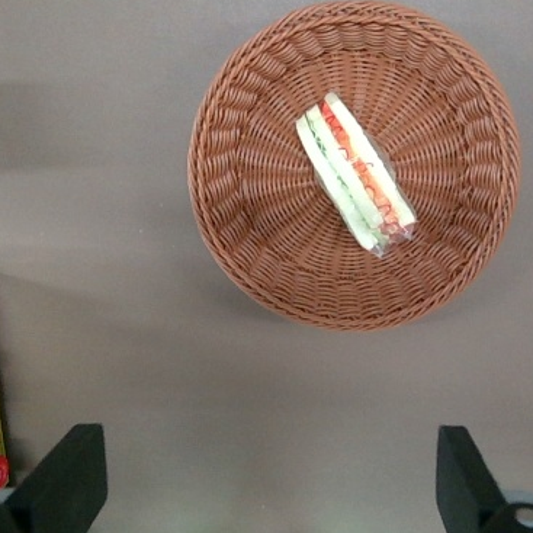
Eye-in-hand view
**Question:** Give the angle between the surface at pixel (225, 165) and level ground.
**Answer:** 59 degrees.

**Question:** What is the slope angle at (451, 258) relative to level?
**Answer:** 58 degrees.

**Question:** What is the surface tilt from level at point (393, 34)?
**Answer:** 66 degrees.

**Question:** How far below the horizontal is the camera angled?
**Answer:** 71 degrees.

